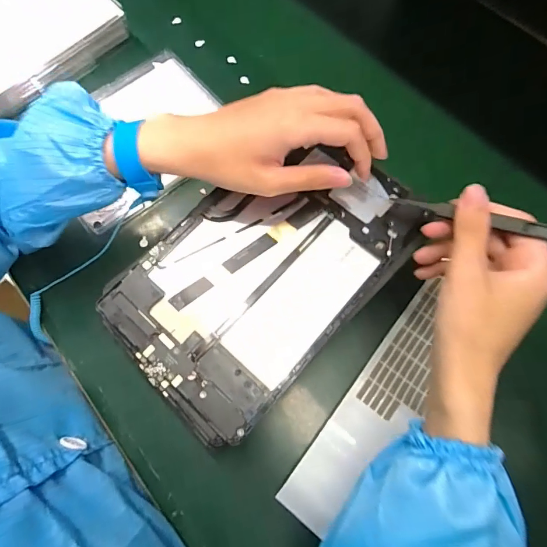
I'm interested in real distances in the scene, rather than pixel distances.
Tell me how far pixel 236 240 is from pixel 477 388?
19.8 cm

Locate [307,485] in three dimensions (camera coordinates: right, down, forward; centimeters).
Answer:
(2.8, 17.8, 34.5)

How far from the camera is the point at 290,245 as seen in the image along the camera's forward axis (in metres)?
0.32

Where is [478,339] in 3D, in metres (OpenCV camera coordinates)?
(0.127, 0.041, 0.258)

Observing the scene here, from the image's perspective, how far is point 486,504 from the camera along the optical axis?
242 mm

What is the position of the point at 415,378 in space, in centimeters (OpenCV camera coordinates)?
(13.2, 9.7, 38.4)

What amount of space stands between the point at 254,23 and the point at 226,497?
0.61 meters

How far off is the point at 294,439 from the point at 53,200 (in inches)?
11.24

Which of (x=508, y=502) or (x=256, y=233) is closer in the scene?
(x=508, y=502)

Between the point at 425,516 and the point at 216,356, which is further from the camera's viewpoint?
the point at 216,356

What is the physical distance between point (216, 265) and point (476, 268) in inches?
7.26

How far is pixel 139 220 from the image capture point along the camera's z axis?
0.45m

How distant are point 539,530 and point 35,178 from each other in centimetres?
53.1

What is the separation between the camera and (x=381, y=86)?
1.679 feet

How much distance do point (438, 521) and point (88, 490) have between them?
223 millimetres

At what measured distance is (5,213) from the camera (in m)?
0.30

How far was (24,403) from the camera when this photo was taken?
0.30 metres

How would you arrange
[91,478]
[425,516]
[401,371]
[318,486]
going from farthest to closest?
[401,371] > [318,486] > [91,478] > [425,516]

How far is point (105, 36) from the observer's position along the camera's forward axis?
49.6 cm

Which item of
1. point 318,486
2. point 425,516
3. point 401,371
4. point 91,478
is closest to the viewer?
point 425,516

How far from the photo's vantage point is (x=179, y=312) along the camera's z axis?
0.31 m

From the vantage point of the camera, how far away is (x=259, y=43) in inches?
22.62

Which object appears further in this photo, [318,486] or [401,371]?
[401,371]
